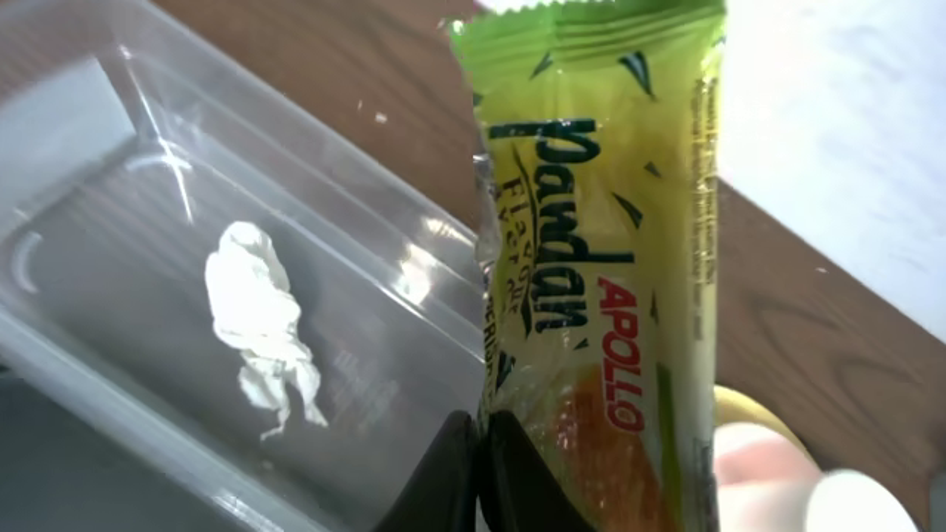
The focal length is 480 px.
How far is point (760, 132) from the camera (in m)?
0.39
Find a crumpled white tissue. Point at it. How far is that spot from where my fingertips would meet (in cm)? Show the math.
Where the fingertips would meet: at (471, 437), depth: about 9.5 cm
Crumpled white tissue: at (260, 325), depth: about 24.1 cm
Forward = object depth - fingertip depth = 24.1 - 9.5 = 14.6 cm
Right of the fingertips: about -10.7 cm
Down from the fingertips: about -0.4 cm
Distance = sqrt(forward^2 + right^2 + down^2) = sqrt(14.6^2 + (-10.7)^2 + (-0.4)^2) = 18.1 cm
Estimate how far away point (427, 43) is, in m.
0.40
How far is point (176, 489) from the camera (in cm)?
22.7
